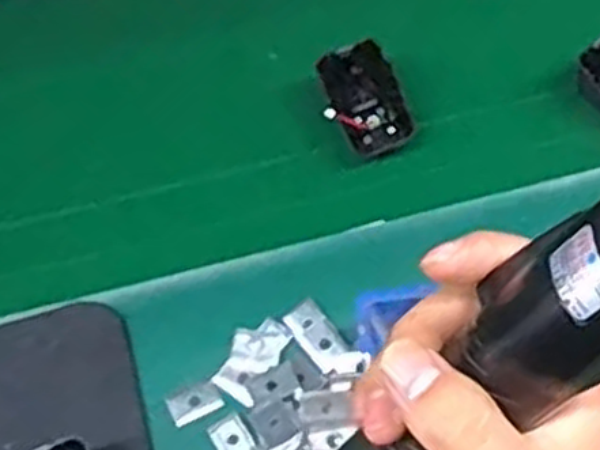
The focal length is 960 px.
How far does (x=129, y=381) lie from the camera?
1.853ft

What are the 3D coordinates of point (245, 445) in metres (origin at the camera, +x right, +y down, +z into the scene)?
(-0.028, 0.121, 0.539)

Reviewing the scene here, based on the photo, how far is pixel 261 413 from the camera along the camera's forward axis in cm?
54.1

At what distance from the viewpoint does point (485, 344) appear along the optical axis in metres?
0.267

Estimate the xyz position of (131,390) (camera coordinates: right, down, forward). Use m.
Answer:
(-0.092, 0.094, 0.563)

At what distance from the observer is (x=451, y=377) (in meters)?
0.267

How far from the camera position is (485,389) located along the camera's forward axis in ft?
0.878

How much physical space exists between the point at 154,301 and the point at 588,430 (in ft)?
1.133

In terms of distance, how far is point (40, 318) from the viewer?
0.592 metres

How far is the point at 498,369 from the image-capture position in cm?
26.5

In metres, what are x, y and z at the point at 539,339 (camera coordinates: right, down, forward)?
(0.065, 0.031, 0.255)

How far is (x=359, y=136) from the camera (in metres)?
0.614

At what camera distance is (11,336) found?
0.591 metres
